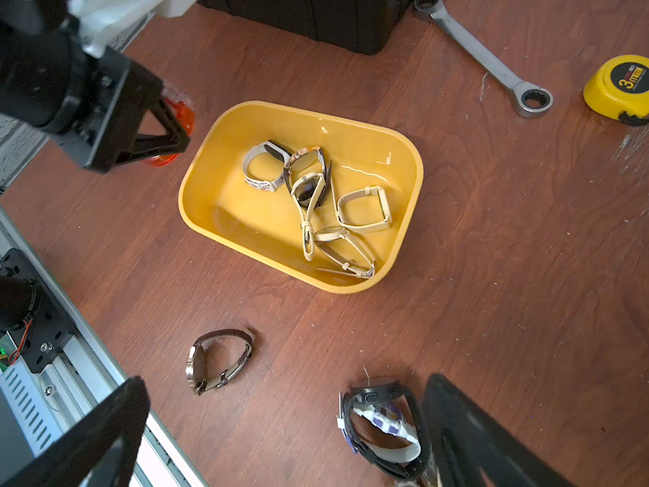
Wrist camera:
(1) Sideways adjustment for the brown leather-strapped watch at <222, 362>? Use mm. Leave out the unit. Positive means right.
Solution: -76
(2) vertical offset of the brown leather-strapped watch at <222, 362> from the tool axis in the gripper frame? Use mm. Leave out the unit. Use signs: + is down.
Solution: 169
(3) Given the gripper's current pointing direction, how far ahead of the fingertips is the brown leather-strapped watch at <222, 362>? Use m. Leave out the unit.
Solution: 0.156
